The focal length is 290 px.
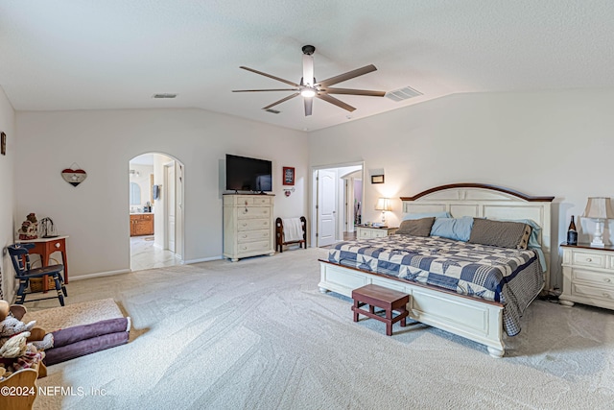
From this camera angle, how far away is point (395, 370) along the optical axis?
2.24 m

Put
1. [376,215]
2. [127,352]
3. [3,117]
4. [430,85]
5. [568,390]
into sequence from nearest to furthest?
1. [568,390]
2. [127,352]
3. [3,117]
4. [430,85]
5. [376,215]

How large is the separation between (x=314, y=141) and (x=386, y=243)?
4.27m

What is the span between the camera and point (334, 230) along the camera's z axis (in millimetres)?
8320

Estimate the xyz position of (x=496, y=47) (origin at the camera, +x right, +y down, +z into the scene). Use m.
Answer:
(1.87, -1.55, 2.88)

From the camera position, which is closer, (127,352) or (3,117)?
(127,352)

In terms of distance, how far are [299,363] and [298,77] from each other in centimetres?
349

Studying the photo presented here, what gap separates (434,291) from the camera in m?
2.82

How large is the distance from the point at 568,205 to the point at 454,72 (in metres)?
2.34

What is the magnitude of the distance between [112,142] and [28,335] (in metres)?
3.65

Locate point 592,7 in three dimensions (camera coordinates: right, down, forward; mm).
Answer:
(2048, -1418, 2096)

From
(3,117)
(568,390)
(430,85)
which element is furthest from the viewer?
(430,85)

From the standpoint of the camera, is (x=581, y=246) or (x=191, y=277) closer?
(x=581, y=246)

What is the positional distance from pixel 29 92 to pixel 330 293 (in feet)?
14.7

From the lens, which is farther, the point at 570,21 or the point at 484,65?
the point at 484,65

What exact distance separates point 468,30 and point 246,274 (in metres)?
4.33

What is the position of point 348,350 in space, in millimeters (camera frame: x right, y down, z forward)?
(358, 1251, 2506)

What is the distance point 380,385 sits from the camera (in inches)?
81.2

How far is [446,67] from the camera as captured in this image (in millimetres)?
3633

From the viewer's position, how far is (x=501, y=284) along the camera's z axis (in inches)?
97.7

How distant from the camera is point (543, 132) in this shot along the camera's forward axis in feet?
13.3

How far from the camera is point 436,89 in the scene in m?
4.65

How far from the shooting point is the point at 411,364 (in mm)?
2312
